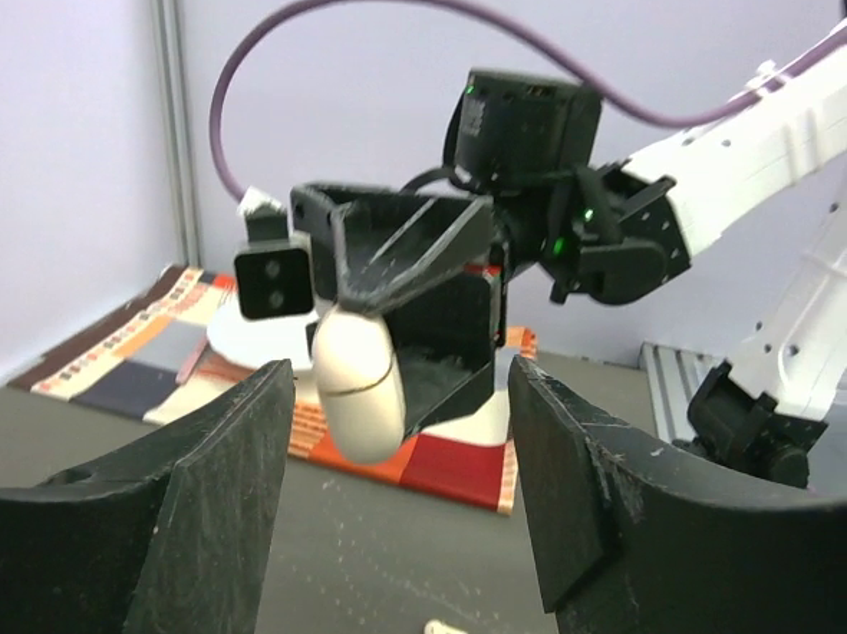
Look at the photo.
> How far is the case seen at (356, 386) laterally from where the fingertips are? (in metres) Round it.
It's 0.01 metres to the left.
